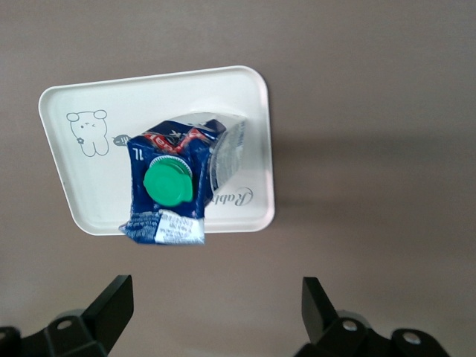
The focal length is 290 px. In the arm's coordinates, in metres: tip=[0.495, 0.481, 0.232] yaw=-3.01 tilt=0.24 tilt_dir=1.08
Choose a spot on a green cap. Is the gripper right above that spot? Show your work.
Green cap: pixel (167, 178)
Going straight down, the gripper lands at: (254, 170)
Gap right in the image ~ -0.043 m
Gap up in the image ~ 0.048 m (measured parallel to the ground, though from here the point appears below the landing spot)
Image right, in the arm's axes = (cos(yaw), sin(yaw)) = (cos(-3.01), sin(-3.01)) = (-0.991, -0.131)
Image up, in the arm's axes = (-sin(yaw), cos(yaw)) = (0.131, -0.991)
Move = gap right * image right + gap up * image up = -0.043 * (-0.991, -0.131) + 0.048 * (0.131, -0.991) = (0.049, -0.042) m
New position = tip + move = (0.495, 0.481) + (0.049, -0.042) = (0.544, 0.439) m
Length of the move = sqrt(0.049**2 + (-0.042)**2) = 0.065 m
Lined up (within 0.02 m)? 0.065 >= 0.02, so no
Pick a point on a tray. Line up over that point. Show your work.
Tray: pixel (121, 107)
Going straight down, the gripper lands at: (254, 170)
Gap right in the image ~ -0.179 m
Gap up in the image ~ 0.084 m
Image right, in the arm's axes = (cos(yaw), sin(yaw)) = (cos(-3.01), sin(-3.01)) = (-0.991, -0.131)
Image up, in the arm's axes = (-sin(yaw), cos(yaw)) = (0.131, -0.991)
Move = gap right * image right + gap up * image up = -0.179 * (-0.991, -0.131) + 0.084 * (0.131, -0.991) = (0.188, -0.060) m
New position = tip + move = (0.495, 0.481) + (0.188, -0.060) = (0.683, 0.421) m
Length of the move = sqrt(0.188**2 + (-0.060)**2) = 0.197 m
Lined up already (within 0.02 m)? 0.197 >= 0.02, so no
